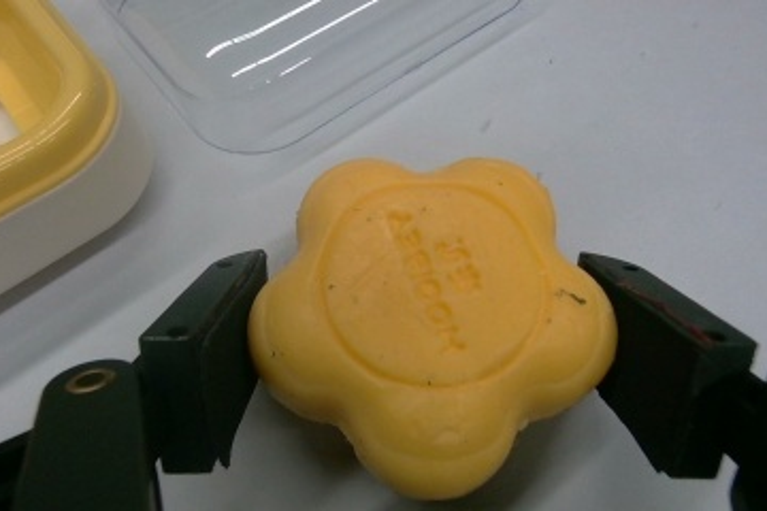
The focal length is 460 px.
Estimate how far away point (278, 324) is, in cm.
6.8
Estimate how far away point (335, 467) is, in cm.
9.6
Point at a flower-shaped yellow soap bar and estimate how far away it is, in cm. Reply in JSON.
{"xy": [433, 328], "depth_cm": 6.5}
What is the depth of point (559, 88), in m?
0.14
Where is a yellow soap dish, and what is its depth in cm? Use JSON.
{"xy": [37, 160], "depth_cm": 9.0}
